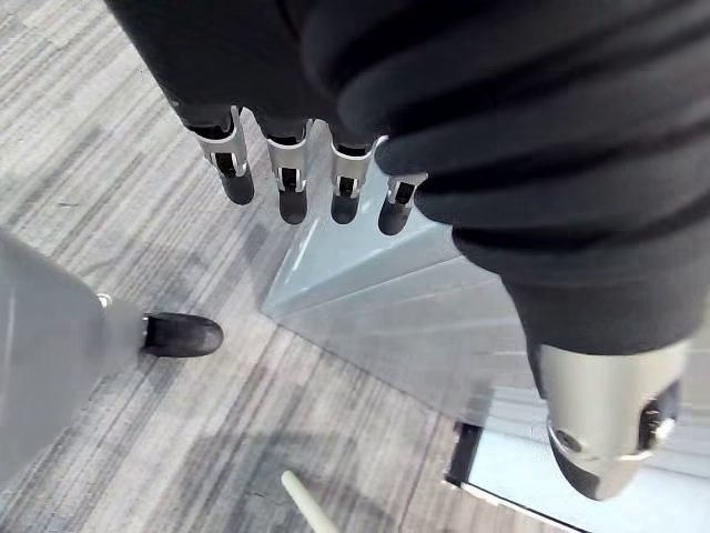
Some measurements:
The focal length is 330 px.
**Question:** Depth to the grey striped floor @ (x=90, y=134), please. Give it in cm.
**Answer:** Maybe 57cm.

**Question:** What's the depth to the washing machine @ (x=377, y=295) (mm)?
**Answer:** 308mm from the camera.

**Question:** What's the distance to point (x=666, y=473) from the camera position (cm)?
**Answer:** 46cm.

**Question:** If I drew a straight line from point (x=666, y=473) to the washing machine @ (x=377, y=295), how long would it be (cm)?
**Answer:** It comes to 51cm.

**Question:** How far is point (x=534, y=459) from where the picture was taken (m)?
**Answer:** 0.65m from the camera.

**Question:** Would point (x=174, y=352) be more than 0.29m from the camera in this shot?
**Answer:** yes

